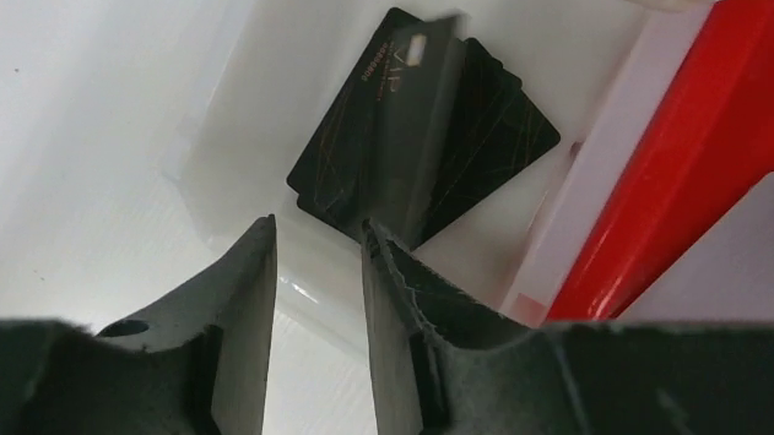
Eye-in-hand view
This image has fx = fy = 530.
- Which direction, left or right, in the camera's frame, would you tell someone to slide the blurred black card at (421, 117) so it sits level with the gripper side to side? Return JSON.
- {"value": "left"}
- With x increasing rightward, is the step dx from the image centre to the red bin at (719, 105) positive? Return JSON.
- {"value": "yes"}
- Viewing the camera frame through a mirror by mistake, on which side of the gripper would the black credit cards at (499, 134) seem to be, right or left? Return JSON.
- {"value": "left"}
